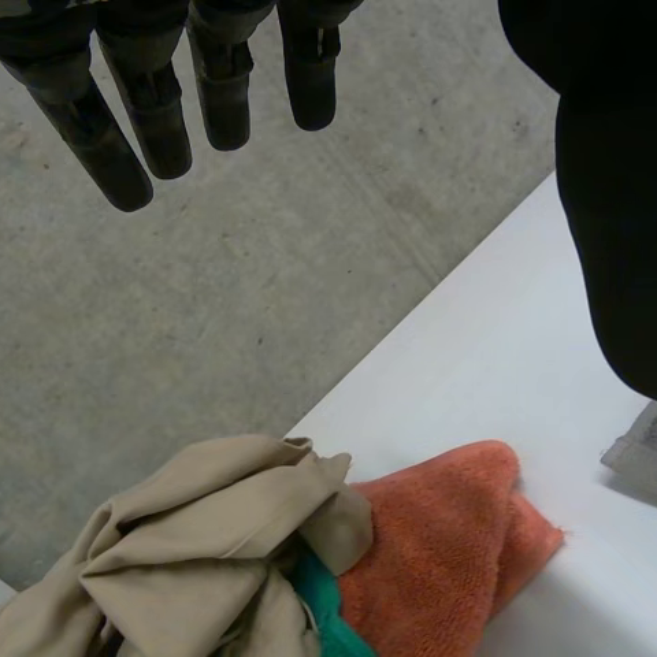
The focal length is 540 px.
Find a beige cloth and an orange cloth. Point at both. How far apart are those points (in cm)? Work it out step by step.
Beige cloth: at (205, 549), depth ≈ 26.1 cm
Orange cloth: at (437, 535), depth ≈ 27.2 cm
Offset in the image plane ≈ 11.5 cm
Depth offset = 27.2 − 26.1 = 1.1 cm
Distance = √(offset in the image plane² + depth offset²) = √(11.5² + 1.1²) = 11.6 cm
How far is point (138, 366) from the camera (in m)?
0.569
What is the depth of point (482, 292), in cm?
54.4
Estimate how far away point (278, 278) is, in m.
0.603
